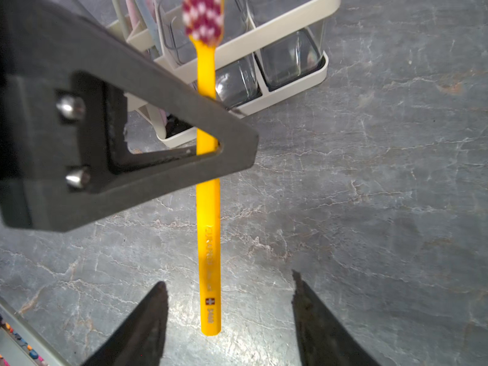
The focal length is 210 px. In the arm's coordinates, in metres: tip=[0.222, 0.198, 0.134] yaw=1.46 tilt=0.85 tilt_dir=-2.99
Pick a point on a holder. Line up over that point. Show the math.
Holder: at (291, 87)
Where the gripper would land: (264, 275)
Offset right in the image ~ 0.044 m
Offset up in the image ~ 0.194 m
Image right, in the arm's axes = (cos(yaw), sin(yaw)) = (cos(1.46), sin(1.46)) = (0.111, 0.994)
Image up, in the arm's axes = (-sin(yaw), cos(yaw)) = (-0.994, 0.111)
Move = offset right * image right + offset up * image up = 0.044 * (0.111, 0.994) + 0.194 * (-0.994, 0.111) = (-0.188, 0.065) m
Goal = tip + move = (0.222, 0.198) + (-0.188, 0.065) = (0.034, 0.263) m
Distance to move = sqrt((-0.188)**2 + 0.065**2) = 0.199 m
Lined up before moving (within 0.02 m)? 0.199 >= 0.02, so no
